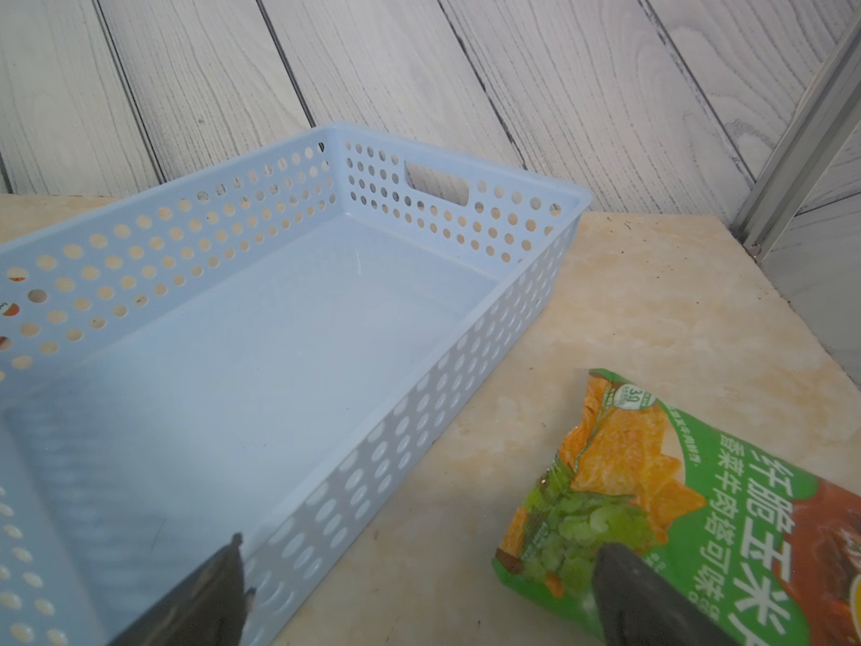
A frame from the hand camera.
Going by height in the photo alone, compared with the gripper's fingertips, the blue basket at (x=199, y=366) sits higher.
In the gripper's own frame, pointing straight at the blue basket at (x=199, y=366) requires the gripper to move down.
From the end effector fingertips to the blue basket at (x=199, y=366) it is 21.0 centimetres.
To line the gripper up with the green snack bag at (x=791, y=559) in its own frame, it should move 13.6 centimetres to the right and 3.8 centimetres down.
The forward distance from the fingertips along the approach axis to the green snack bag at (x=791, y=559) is 2.5 centimetres.
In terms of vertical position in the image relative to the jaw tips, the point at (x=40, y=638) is further down.
